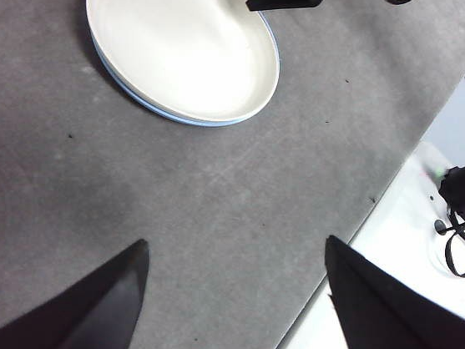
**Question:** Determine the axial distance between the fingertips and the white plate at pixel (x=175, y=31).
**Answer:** 0.320 m

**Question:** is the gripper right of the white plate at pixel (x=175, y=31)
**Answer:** yes

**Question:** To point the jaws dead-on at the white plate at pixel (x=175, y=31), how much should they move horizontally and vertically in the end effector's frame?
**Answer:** 0.068 m left and 0.055 m up

